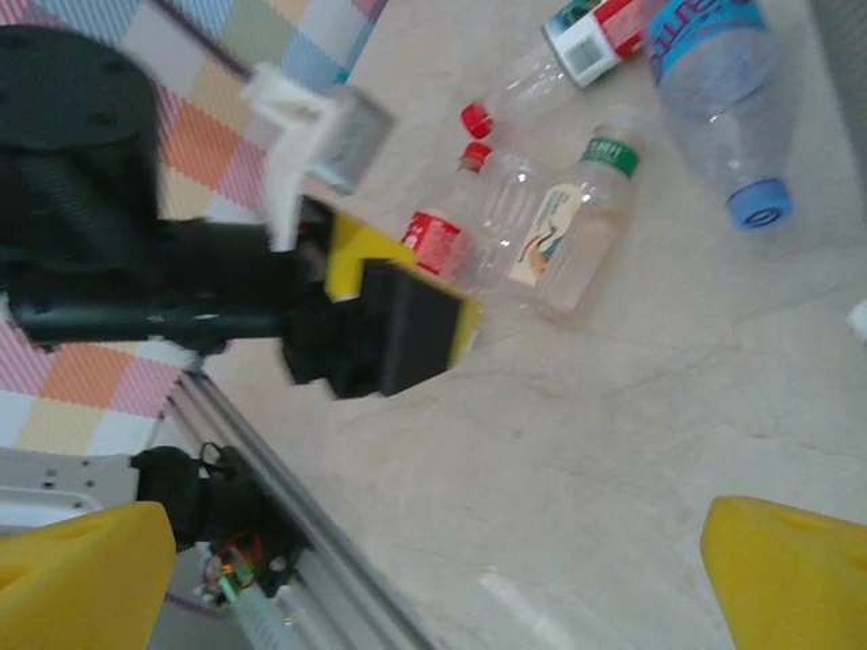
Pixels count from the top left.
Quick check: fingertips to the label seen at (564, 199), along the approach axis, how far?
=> approx. 0.307 meters
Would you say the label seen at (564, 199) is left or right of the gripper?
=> right
